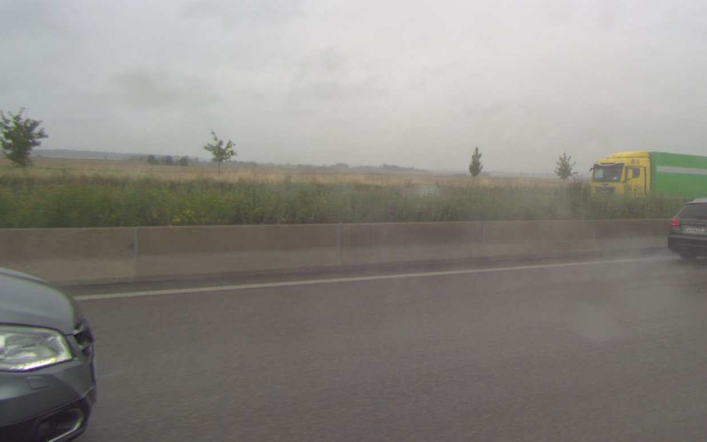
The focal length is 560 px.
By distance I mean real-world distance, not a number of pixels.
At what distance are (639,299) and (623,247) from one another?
1033 millimetres

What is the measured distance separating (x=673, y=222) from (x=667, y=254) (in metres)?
0.61

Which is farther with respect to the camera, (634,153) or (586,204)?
(634,153)

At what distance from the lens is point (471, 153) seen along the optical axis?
43.3 metres

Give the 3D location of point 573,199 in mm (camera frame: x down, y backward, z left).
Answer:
(-528, -14152, -5804)

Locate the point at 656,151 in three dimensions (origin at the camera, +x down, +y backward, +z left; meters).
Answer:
(-4.06, -32.62, -18.79)

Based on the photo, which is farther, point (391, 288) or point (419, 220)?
point (419, 220)

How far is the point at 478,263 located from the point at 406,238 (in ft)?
5.26

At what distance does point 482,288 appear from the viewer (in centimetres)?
798

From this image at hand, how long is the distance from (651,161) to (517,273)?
93.1 feet

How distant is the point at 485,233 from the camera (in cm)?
1237

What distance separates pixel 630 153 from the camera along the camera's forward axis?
107ft

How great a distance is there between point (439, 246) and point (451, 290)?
396 centimetres

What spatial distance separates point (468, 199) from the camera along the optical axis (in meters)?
12.8

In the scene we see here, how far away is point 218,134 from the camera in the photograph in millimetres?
35708

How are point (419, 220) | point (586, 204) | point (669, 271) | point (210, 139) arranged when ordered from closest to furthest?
point (669, 271), point (419, 220), point (586, 204), point (210, 139)

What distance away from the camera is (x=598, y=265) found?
9692 millimetres

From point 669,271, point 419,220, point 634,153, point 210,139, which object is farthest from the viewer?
point 210,139

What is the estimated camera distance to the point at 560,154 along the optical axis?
155 ft

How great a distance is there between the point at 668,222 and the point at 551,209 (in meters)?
3.70

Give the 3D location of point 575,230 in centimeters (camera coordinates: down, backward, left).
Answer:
(26, -1354, -558)

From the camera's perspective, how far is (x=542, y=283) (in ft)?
27.6
